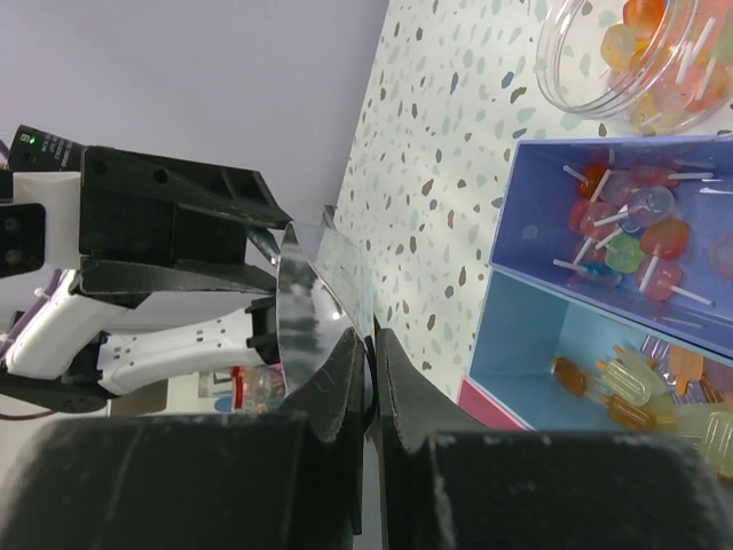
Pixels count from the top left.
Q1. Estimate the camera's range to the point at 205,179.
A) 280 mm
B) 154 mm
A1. A) 280 mm

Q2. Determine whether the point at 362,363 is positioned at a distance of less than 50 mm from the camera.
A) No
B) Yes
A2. A) No

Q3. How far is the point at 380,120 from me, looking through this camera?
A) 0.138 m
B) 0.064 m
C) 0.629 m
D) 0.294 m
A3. C) 0.629 m

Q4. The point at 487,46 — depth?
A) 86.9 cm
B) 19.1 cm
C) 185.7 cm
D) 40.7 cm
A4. D) 40.7 cm

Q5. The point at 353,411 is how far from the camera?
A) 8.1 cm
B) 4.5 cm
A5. A) 8.1 cm

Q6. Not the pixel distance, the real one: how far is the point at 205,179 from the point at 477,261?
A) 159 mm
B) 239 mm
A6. B) 239 mm

